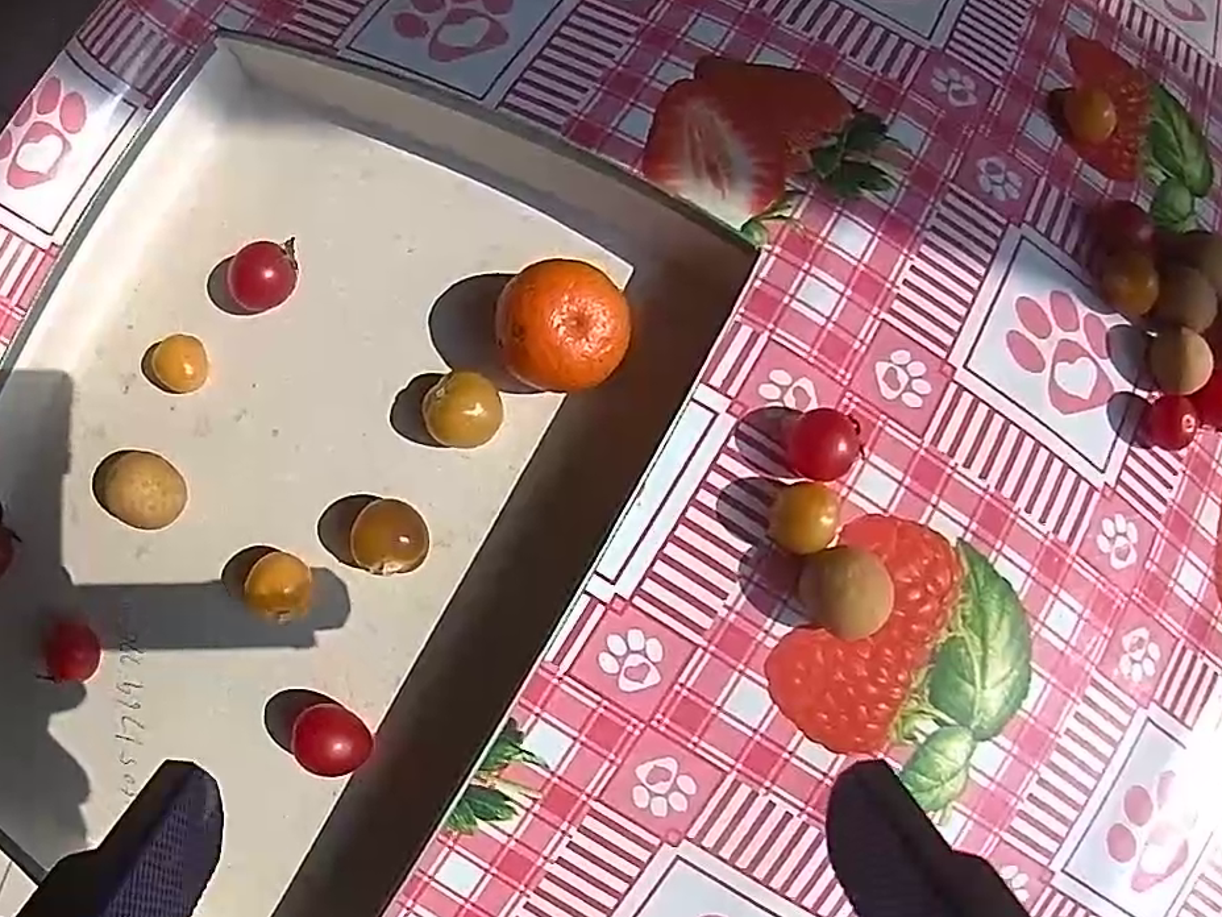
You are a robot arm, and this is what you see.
### If the red cherry tomato near (332, 742) gets towed away from the middle of the image, which side goes first, right or left? Answer in JSON.
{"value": "left"}

### Dragging the mouse pointer from the small orange fruit near (558, 314) to the red cherry tomato near (332, 742) in this image, which way would it move, right or left? Answer in JSON.
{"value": "left"}

